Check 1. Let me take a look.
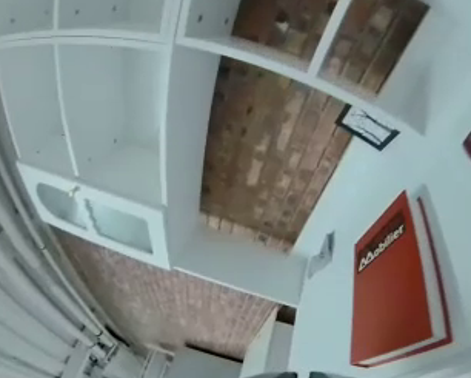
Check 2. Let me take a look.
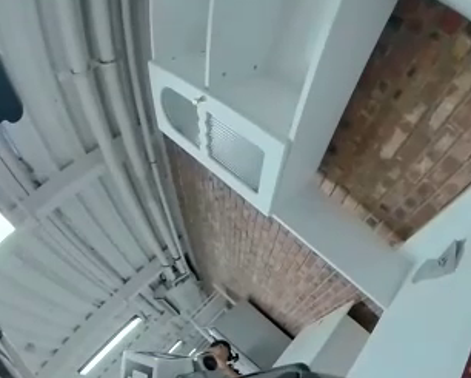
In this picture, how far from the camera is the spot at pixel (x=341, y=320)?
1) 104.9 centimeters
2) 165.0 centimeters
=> 1) 104.9 centimeters
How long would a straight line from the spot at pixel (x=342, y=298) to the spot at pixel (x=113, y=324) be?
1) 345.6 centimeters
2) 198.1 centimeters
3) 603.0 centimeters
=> 1) 345.6 centimeters
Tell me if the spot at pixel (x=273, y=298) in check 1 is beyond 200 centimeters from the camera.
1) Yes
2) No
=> 2) No
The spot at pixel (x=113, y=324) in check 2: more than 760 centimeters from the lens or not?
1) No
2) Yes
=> 1) No
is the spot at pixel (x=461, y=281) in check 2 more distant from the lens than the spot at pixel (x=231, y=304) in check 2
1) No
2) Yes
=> 1) No
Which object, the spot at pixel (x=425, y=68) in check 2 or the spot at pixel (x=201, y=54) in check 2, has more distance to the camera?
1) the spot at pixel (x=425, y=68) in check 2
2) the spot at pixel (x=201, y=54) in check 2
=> 2) the spot at pixel (x=201, y=54) in check 2
